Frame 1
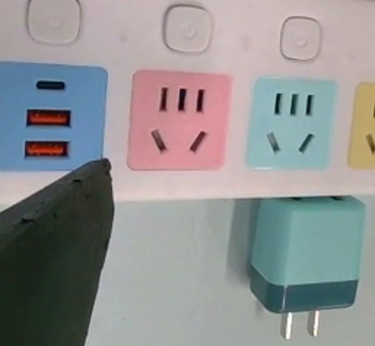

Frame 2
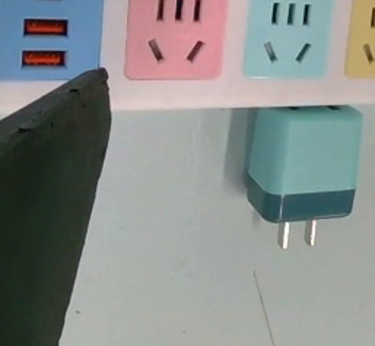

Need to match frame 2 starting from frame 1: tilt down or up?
Down.
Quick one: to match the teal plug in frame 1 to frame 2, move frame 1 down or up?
Up.
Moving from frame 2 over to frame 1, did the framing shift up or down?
Up.
